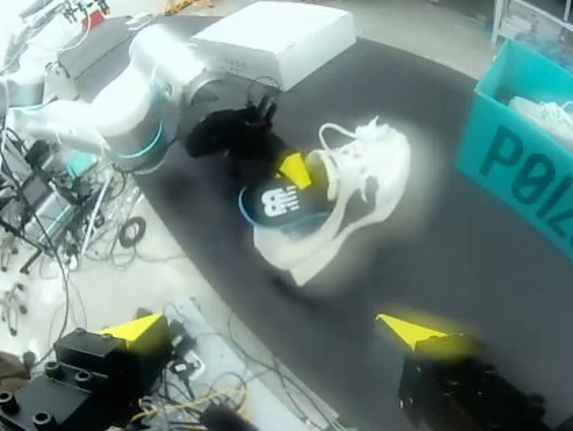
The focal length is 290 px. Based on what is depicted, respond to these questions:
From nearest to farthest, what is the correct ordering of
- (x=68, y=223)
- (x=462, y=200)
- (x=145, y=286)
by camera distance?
(x=462, y=200)
(x=145, y=286)
(x=68, y=223)

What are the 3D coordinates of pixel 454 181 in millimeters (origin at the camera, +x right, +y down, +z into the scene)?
(274, -55, 409)

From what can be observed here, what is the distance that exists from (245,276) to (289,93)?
0.414 metres

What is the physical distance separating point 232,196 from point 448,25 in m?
3.006

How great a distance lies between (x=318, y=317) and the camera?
0.356 m

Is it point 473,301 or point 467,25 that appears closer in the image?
point 473,301

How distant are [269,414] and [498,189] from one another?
0.951 metres

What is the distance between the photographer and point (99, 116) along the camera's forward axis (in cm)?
30.9

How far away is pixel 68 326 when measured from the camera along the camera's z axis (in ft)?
4.142

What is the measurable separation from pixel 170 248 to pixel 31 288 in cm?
138.1

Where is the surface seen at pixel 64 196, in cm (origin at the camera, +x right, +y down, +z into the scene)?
(-149.4, -13.0, 151.1)

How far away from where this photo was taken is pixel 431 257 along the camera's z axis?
0.361 m

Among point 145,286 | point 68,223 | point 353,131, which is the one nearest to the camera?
point 353,131

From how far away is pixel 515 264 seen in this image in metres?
0.320

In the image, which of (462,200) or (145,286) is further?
(145,286)

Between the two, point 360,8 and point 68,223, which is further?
point 360,8

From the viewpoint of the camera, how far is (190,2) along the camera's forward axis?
362.4 cm

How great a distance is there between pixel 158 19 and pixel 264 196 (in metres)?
1.731

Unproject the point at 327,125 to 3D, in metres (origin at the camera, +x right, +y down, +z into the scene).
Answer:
(0.079, -0.168, 0.519)

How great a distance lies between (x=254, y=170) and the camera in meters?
0.362

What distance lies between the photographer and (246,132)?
1.097ft

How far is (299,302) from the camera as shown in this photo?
0.372m

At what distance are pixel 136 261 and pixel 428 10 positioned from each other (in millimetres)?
3588
